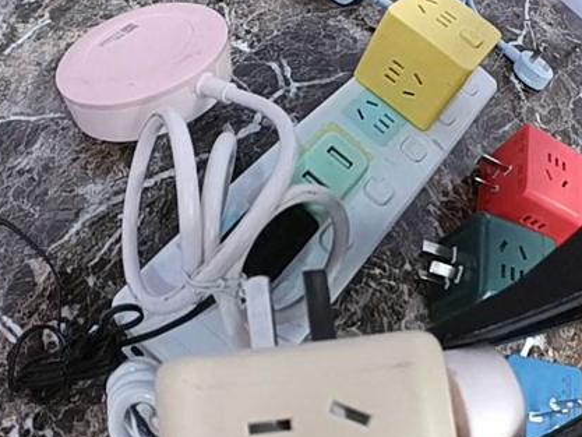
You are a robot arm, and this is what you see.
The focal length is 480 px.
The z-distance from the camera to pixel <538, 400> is 20.1 centimeters.
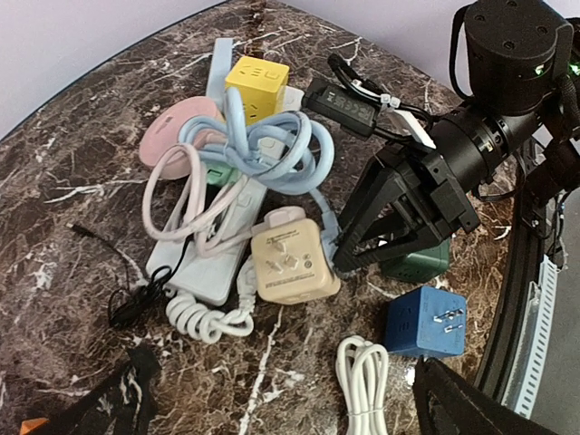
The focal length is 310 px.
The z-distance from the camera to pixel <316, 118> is 42.6 centimeters.
